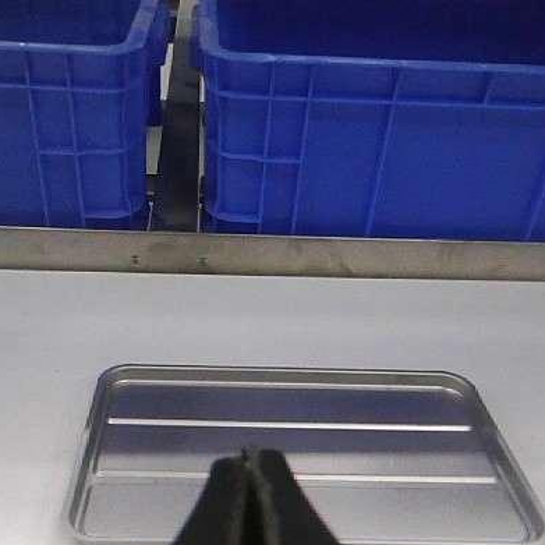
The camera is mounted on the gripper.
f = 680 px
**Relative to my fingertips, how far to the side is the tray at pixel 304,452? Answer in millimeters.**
34 mm to the right, more or less.

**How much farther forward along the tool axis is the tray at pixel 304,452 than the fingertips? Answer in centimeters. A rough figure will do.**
It's 24 cm.

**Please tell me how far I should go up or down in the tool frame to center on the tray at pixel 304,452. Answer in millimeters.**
Shift 137 mm down.

